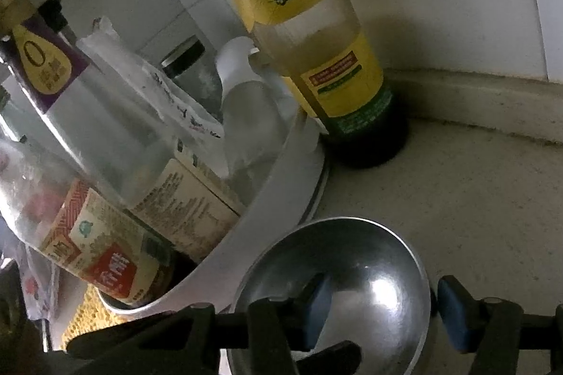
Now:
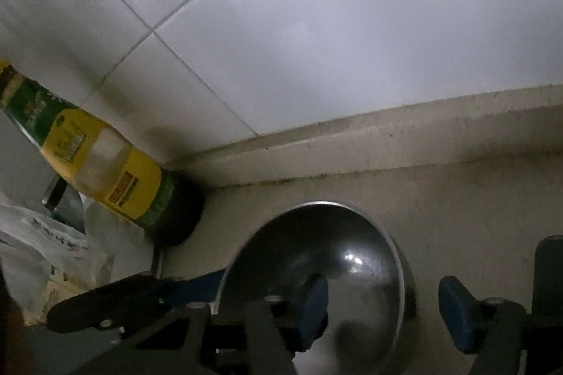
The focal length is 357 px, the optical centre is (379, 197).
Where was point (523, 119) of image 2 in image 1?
out of view
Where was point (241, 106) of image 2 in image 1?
[562, 39]
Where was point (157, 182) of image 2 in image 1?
[378, 83]
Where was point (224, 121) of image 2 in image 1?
[516, 46]
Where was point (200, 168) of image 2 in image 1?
[429, 89]
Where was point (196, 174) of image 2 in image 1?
[416, 93]
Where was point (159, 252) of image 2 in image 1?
[325, 173]
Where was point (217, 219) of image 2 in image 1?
[434, 156]
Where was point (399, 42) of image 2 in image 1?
out of view
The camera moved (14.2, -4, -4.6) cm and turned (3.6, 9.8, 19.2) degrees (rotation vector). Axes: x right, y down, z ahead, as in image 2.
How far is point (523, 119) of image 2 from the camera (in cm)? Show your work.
Match in image 1: out of view, so can't triangulate
Depth ≈ 17.8 cm
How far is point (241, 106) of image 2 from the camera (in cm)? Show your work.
Match in image 1: (562, 39)
Lens distortion: too large to triangulate
Depth ≈ 24.0 cm
